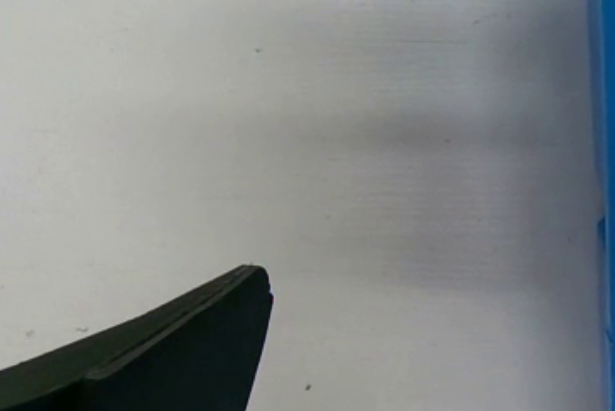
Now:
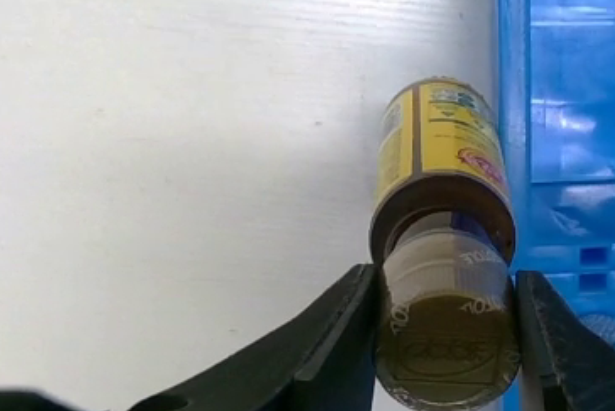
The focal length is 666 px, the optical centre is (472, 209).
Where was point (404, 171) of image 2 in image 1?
out of view
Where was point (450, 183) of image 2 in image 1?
out of view
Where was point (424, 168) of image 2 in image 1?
out of view
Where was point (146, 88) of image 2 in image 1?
out of view
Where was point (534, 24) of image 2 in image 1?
out of view
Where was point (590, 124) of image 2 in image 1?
out of view
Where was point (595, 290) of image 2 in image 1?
out of view
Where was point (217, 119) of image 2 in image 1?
out of view
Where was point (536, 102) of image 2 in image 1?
out of view
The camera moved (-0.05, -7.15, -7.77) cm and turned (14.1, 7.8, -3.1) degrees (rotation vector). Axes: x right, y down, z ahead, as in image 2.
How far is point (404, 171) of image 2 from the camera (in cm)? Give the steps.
In image 1: out of view, so can't triangulate
Depth ~ 16.2 cm
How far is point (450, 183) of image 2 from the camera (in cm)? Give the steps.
In image 1: out of view, so can't triangulate
Depth ~ 15.7 cm
